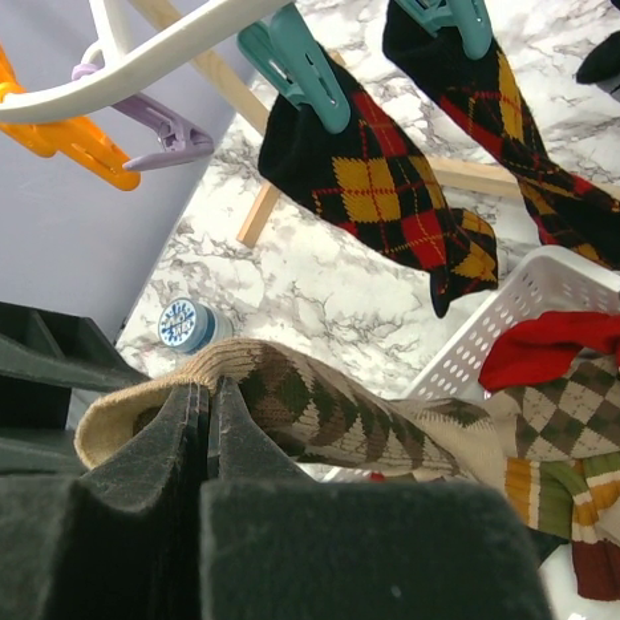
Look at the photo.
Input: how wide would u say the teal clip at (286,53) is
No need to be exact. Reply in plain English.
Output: The teal clip at (286,53) is roughly 2 centimeters across.
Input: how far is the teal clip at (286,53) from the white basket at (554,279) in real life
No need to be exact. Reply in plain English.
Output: The white basket at (554,279) and the teal clip at (286,53) sit about 33 centimeters from each other.
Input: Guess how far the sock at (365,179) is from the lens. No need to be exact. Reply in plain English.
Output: The camera is separated from the sock at (365,179) by 24 centimeters.
